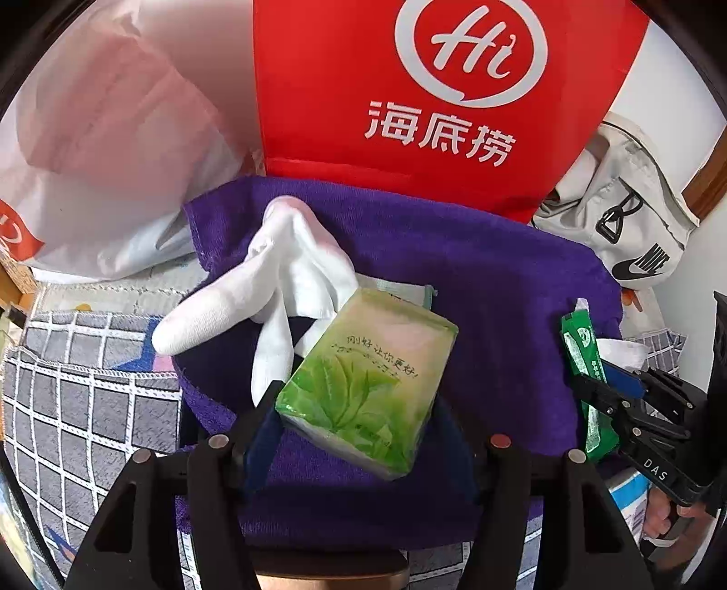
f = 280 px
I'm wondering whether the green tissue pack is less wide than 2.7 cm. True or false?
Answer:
false
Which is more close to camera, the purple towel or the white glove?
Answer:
white glove
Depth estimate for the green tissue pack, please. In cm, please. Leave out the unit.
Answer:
10.0
